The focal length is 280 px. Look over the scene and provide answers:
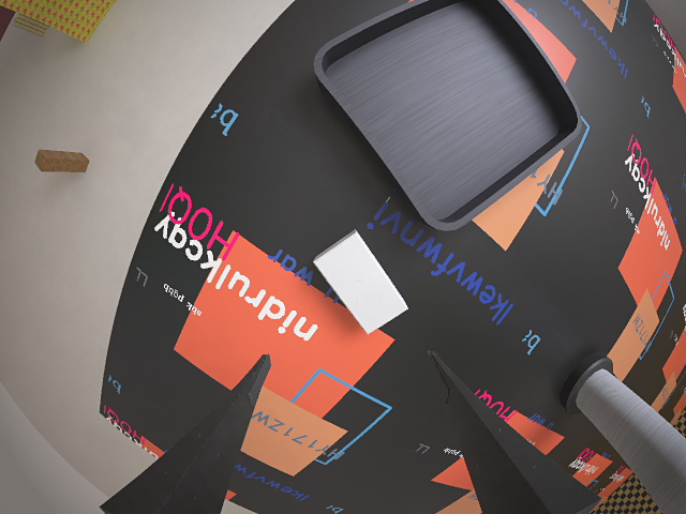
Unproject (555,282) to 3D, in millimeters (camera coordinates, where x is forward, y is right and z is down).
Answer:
(228, 215, 25)

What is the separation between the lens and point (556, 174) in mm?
207

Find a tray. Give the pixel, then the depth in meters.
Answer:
(449,103), 0.197 meters

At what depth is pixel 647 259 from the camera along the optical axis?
22.0 cm

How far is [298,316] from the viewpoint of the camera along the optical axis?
0.238 metres

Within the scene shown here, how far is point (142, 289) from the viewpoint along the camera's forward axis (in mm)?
238

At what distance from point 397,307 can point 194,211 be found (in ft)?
0.618

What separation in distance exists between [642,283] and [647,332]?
108mm

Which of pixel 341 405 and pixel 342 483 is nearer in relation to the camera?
pixel 341 405

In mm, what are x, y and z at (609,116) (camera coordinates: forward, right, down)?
(189, 302, -160)

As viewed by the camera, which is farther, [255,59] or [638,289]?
[638,289]

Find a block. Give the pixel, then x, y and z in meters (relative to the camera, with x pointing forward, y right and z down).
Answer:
(360,282), at (0.207, 0.013, 0.018)

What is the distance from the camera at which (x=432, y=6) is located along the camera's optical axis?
16.7 centimetres

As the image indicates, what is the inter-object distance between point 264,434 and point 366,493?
0.174 m

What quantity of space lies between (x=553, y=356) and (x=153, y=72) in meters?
1.615

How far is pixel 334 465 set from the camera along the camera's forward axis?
0.279 m

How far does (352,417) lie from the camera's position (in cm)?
26.1

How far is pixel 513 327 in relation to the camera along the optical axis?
238 mm
